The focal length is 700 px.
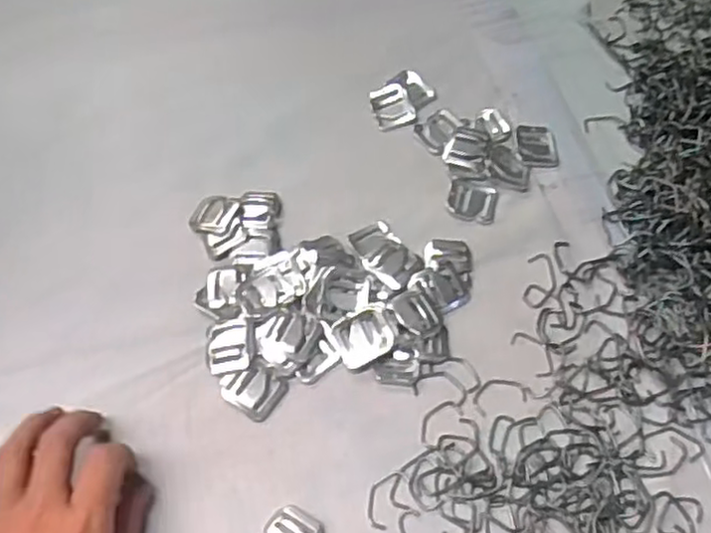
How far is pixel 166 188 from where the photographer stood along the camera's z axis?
20.05 inches

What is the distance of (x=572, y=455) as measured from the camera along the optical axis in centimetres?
40.0

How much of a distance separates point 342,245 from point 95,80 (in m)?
0.267

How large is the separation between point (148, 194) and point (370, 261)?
0.574 feet

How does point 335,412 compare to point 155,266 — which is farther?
point 155,266

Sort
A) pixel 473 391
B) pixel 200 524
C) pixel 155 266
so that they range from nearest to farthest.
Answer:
pixel 200 524 < pixel 473 391 < pixel 155 266

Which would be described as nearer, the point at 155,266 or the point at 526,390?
the point at 526,390

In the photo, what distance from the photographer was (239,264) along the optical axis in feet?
1.518

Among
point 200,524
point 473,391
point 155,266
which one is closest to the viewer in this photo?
point 200,524

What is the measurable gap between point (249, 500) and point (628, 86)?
0.412 metres

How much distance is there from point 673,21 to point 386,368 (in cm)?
39.4

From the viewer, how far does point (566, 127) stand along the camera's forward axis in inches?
20.82

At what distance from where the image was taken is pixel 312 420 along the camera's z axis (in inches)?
16.30

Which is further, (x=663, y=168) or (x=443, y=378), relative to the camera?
(x=663, y=168)

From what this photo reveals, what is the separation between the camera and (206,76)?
0.578 meters

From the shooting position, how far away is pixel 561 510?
38.5cm

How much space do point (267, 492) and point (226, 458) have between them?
1.27 inches

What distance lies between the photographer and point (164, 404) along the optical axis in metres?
0.422

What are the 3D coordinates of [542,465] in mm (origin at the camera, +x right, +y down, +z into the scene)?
(106, 113, 398)

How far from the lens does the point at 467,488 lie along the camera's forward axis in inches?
15.46

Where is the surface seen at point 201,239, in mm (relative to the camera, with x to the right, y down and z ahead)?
(-106, -19, 480)

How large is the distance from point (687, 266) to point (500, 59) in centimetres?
22.6

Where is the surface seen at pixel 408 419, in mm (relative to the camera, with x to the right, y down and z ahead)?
(31, 90, 414)
